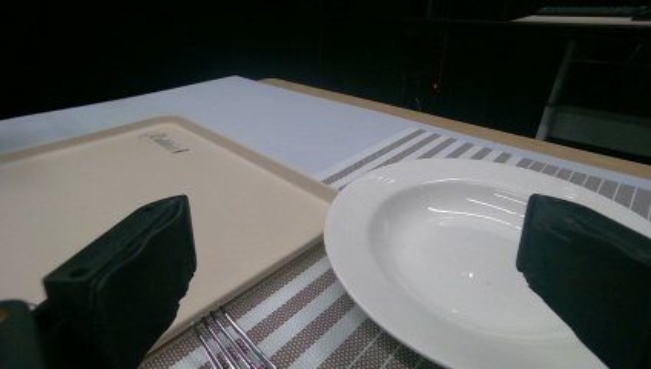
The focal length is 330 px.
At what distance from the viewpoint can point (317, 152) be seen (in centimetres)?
40.9

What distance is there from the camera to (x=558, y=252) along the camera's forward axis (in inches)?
2.79

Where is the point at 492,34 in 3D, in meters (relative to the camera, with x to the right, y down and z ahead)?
(0.558, -0.500, 1.108)

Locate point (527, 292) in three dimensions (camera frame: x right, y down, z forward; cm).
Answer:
(12.6, 6.8, 20.7)

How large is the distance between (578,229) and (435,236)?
194 mm

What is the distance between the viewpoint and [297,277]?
233 mm

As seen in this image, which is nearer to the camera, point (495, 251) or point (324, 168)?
point (495, 251)

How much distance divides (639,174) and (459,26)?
0.983 metres

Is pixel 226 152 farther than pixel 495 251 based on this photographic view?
Yes

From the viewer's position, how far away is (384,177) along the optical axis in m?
0.281

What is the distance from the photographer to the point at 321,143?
43.4 centimetres

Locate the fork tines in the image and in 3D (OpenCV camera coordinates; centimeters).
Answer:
[232,343], at (-5.2, 9.0, 18.7)

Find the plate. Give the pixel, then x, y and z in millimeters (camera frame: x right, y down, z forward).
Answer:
[478,254], at (109, 50, 237)

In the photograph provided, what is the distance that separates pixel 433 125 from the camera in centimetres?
51.5

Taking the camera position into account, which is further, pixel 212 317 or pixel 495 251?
pixel 495 251

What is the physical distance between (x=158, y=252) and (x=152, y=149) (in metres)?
0.395

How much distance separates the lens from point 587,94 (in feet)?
4.854

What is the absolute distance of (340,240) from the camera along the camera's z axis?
21.1 centimetres

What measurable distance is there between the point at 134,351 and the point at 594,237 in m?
0.091
